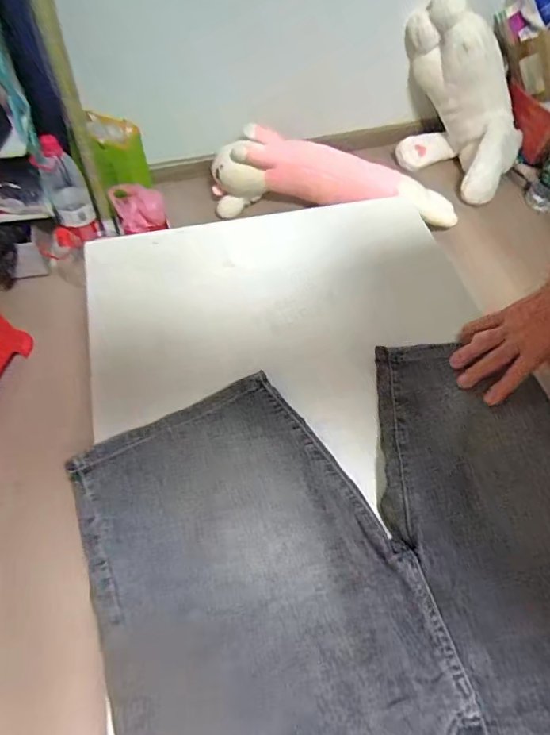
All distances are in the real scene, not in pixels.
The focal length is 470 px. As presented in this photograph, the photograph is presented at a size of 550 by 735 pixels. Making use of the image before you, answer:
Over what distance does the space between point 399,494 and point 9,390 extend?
98.8 cm

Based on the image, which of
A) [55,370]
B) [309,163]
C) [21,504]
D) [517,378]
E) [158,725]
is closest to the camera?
[158,725]

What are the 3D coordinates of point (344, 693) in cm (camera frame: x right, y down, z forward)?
(5.6, 26.2, 37.7)

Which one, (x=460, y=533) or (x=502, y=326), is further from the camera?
(x=502, y=326)

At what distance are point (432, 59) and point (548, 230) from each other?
0.676 meters

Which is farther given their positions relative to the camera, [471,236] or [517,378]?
[471,236]

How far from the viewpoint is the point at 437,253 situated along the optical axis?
0.756 m

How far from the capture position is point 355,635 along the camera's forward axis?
0.401 metres

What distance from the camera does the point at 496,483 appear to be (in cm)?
48.2

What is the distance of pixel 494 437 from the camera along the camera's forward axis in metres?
0.511

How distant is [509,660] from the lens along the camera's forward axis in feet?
1.294

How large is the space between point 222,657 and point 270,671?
0.041 metres

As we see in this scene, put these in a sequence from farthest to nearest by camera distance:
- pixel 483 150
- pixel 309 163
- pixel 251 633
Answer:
1. pixel 483 150
2. pixel 309 163
3. pixel 251 633

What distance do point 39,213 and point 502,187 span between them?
1363 mm

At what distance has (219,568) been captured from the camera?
0.432m

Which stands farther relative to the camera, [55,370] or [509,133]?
[509,133]

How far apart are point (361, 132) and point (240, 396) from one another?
4.815 ft

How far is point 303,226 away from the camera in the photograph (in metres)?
0.711

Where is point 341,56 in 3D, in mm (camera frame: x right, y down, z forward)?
(179, -839, 1265)

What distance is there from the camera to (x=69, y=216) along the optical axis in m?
1.092

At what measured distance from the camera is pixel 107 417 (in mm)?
518

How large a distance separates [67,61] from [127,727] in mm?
1314

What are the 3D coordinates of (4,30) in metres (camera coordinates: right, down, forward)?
(-0.543, -0.675, 0.938)
